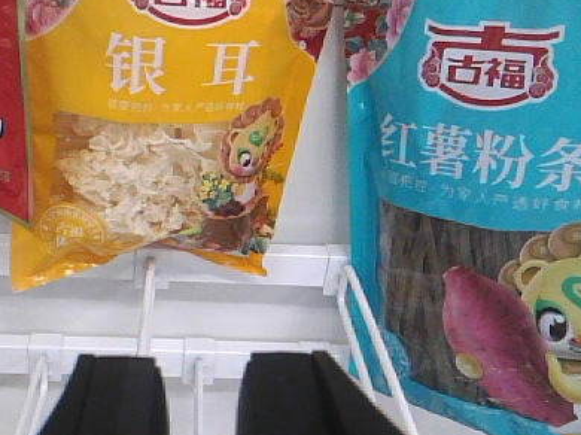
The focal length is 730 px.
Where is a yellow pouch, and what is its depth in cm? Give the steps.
Pixel: (170, 81)
Opposite edges: (29, 73), (305, 94)
Size in pixels = sqrt((305 - 29)^2 + (94 - 73)^2) = 277 px
Actual size: about 16.8 cm
Distance from the camera = focal length * actual size / size in pixels = 730 * 16.8 / 277 = 44.3 cm
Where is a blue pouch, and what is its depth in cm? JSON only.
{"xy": [505, 157], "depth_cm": 41.4}
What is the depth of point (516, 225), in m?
0.43
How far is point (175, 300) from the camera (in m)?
0.58
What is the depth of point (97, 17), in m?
0.39
